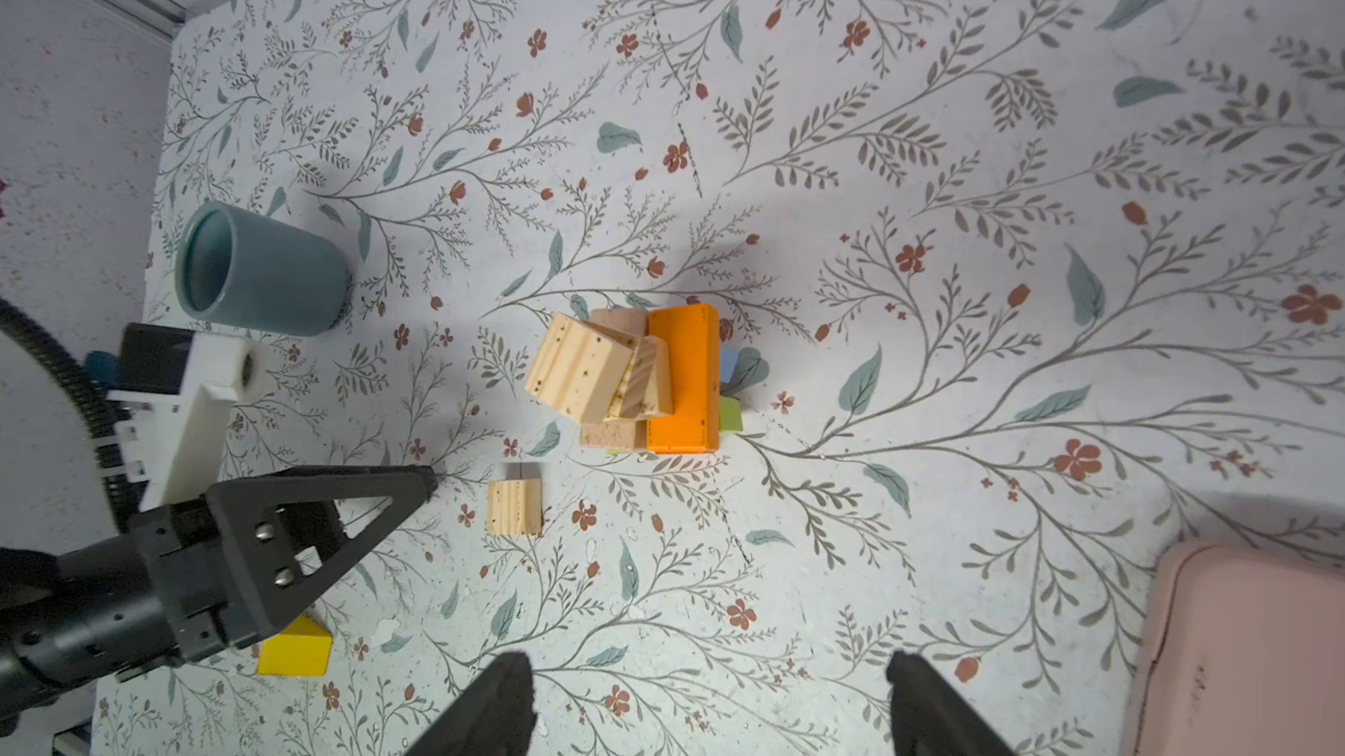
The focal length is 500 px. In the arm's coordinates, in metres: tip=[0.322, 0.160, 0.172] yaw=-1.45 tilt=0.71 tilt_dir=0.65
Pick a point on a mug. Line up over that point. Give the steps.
Mug: at (260, 268)
Going straight down, the gripper lands at: (840, 552)
Error right in the picture ≈ -0.361 m
Error up in the picture ≈ 0.165 m
Picture right, in the arm's axes = (cos(yaw), sin(yaw)) = (cos(-1.45), sin(-1.45)) = (0.121, -0.993)
Picture up, in the arm's axes = (-sin(yaw), cos(yaw)) = (0.993, 0.121)
Move = error right × picture right + error up × picture up = -0.361 × (0.121, -0.993) + 0.165 × (0.993, 0.121) = (0.120, 0.378) m
New position = tip + move = (0.322, 0.160) + (0.120, 0.378) = (0.442, 0.538) m
Length of the move = √(0.120² + 0.378²) = 0.397 m
Already lined up (within 0.02 m)? 0.397 ≥ 0.02, so no
